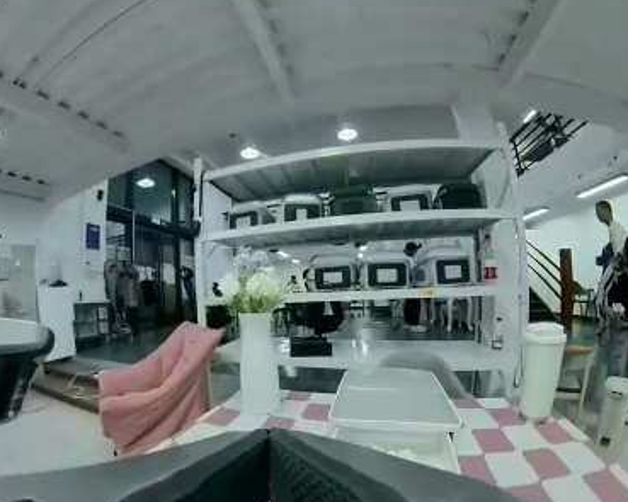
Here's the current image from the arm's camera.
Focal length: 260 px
Given point (402, 96) and point (84, 240), return the one farther from the camera.
point (84, 240)
Out of point (72, 402) and point (39, 235), which is closer in?
point (72, 402)
How much distance separates the camera from point (308, 312), in meters? No need to be exact. Leave out the unit.
2.8
Distance of point (465, 186) from the lens, in meters? No need to be exact. Leave out the unit.
1.7
Determine the distance from point (39, 235) to point (402, 96). Report lengths in meters. No need to be exact. Leave out the unit.
5.1
Range to point (303, 347), in meters? No need to be exact. Leave out the unit.
1.5
